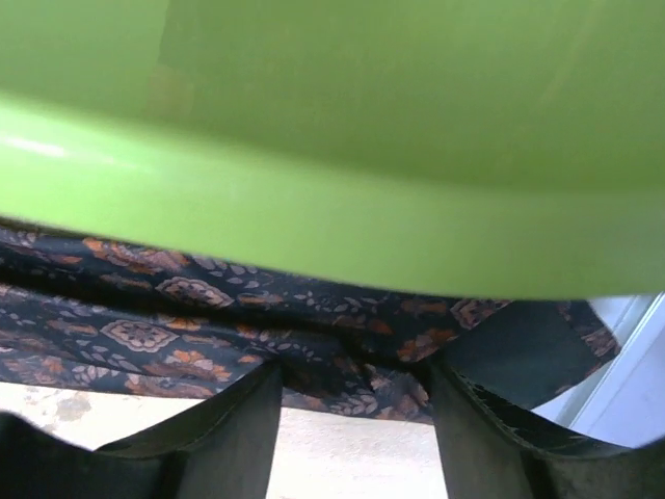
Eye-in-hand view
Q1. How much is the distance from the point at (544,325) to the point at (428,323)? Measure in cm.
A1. 3.4 centimeters

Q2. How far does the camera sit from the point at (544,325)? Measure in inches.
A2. 5.1 inches

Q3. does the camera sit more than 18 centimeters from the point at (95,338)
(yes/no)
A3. no

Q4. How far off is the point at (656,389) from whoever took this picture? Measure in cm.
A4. 17.6 centimeters

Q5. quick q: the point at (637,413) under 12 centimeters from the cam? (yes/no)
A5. no

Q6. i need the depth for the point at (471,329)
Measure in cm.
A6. 13.2 centimeters

